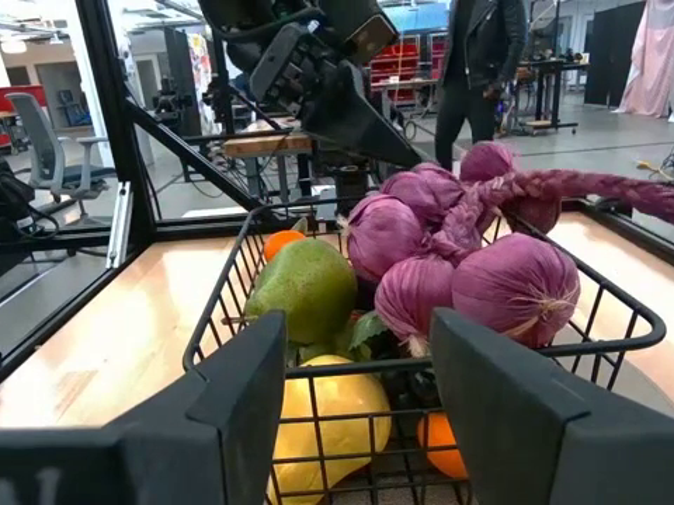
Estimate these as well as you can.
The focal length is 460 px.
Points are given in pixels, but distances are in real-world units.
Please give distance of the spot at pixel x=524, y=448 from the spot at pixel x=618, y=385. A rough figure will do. About 0.34 m apart.
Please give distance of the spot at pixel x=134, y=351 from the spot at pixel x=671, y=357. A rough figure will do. About 0.49 m apart.
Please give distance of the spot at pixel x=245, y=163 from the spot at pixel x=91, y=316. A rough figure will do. About 1.91 m apart.
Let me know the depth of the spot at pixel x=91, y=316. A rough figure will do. The depth is 0.54 m.
